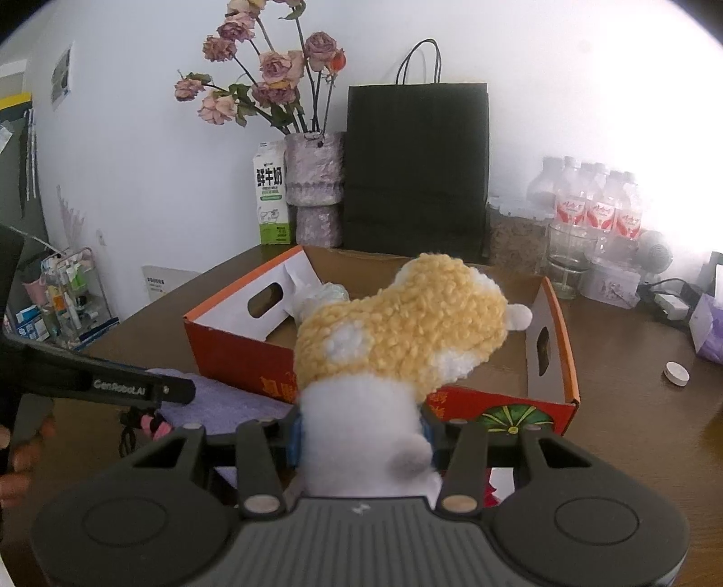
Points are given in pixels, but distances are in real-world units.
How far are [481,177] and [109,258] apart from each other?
1.608m

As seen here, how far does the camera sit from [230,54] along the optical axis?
0.454 metres

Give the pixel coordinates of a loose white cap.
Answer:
(677, 374)

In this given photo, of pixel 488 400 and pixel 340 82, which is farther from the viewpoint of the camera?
pixel 340 82

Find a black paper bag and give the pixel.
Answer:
[416,167]

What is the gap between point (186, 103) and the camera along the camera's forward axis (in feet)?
2.411

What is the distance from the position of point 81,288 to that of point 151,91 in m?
1.040

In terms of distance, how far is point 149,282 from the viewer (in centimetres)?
119.2

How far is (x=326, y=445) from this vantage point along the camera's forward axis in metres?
0.100

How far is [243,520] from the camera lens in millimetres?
50

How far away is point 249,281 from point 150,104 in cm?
99.3

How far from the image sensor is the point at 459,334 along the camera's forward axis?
0.402 ft

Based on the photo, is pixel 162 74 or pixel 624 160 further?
pixel 162 74

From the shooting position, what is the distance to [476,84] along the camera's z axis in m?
0.401

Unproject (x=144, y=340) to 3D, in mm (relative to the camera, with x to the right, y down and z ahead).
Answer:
(-299, 19, 393)

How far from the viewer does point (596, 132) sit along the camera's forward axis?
43.3 cm

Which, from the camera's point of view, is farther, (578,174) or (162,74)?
(162,74)

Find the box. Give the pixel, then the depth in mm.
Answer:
(235,357), 272 mm

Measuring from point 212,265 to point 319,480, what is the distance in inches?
40.85

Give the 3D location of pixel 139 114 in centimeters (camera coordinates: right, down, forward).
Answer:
(-78.3, -74.5, 80.9)

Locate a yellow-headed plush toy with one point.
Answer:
(398,334)
